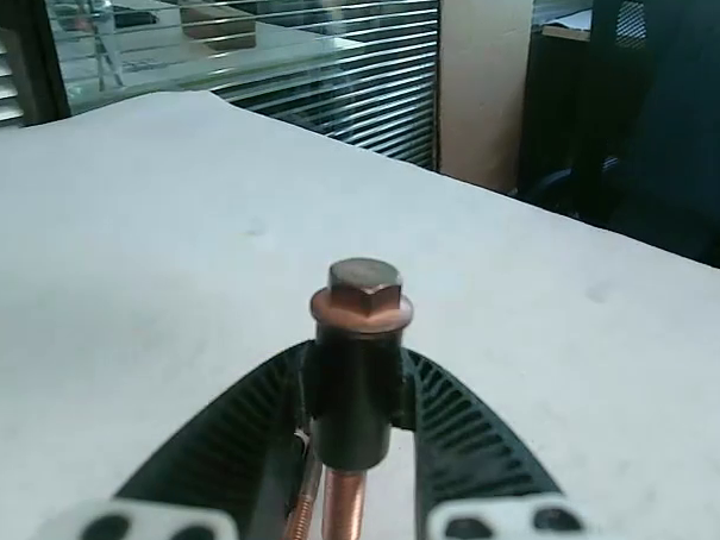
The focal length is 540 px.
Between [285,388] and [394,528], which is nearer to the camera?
[285,388]

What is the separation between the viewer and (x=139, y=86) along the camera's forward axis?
2.569 ft

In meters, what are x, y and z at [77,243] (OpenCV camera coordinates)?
(-0.209, -0.020, 0.405)

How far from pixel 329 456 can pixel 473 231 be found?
330 mm

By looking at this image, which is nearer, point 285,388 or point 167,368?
point 285,388

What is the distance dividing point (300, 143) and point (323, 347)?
498 mm

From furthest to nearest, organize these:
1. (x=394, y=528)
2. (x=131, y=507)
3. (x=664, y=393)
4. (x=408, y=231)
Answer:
(x=408, y=231)
(x=664, y=393)
(x=394, y=528)
(x=131, y=507)

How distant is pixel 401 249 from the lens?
0.407 metres

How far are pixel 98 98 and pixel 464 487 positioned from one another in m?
0.765

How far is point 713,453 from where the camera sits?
26.1 cm

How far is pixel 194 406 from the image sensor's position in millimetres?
281

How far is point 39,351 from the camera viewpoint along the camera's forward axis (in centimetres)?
31.1

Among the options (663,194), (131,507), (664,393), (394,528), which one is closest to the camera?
(131,507)

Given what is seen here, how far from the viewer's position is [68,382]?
0.292m

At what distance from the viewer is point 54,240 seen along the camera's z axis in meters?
0.405

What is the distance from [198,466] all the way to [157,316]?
268 millimetres

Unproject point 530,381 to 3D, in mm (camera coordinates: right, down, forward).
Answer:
(94, 62, 296)

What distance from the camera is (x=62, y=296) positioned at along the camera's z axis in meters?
0.352

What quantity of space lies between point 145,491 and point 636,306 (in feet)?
1.145

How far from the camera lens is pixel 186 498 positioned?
8.2 cm

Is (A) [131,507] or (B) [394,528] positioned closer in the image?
(A) [131,507]

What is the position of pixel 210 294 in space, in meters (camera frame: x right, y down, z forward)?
(-0.099, 0.016, 0.359)

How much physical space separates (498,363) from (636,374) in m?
0.078
